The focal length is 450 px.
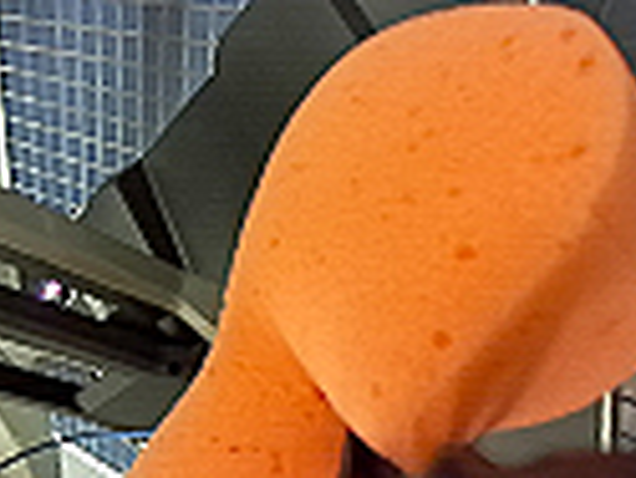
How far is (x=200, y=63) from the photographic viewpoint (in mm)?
726

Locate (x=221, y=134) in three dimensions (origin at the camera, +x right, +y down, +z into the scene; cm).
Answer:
(-10.4, -11.3, 47.9)

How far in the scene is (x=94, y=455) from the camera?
1149 mm

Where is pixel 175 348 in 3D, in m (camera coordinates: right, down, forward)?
(-0.097, 0.075, 0.301)

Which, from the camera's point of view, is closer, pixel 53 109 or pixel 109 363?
pixel 109 363

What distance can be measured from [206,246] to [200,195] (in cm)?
5.8

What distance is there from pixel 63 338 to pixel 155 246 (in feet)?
0.86

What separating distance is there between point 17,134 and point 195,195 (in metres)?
0.77

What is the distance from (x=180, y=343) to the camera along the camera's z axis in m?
0.31

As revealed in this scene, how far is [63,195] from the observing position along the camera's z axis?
1.00 m

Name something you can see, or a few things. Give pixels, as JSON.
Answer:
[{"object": "orange sponge", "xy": [460, 241]}]

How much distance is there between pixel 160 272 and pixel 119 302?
0.110ft

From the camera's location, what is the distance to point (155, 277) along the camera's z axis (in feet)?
1.02

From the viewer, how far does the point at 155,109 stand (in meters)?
0.82

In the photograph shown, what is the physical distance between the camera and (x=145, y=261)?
31.3 cm

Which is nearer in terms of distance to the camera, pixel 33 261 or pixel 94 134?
pixel 33 261

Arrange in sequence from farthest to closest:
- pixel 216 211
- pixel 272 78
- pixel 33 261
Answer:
pixel 216 211
pixel 272 78
pixel 33 261

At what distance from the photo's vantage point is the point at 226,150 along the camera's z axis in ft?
1.57
